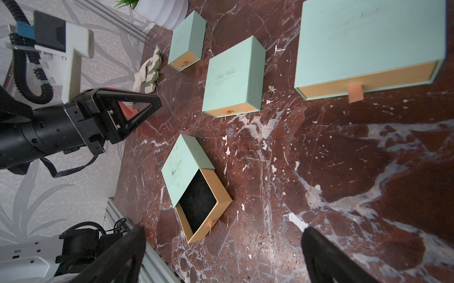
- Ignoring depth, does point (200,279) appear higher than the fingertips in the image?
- No.
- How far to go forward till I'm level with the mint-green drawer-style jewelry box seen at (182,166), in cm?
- About 17.0 centimetres along the axis.
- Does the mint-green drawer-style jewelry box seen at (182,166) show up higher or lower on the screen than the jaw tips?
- In the 2D image, the mint-green drawer-style jewelry box seen at (182,166) appears higher than the jaw tips.
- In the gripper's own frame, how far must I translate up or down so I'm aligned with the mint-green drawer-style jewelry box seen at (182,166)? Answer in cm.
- The gripper should go 7.3 centimetres down.
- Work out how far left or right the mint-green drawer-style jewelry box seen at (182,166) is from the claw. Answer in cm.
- Around 7.0 centimetres to the left.
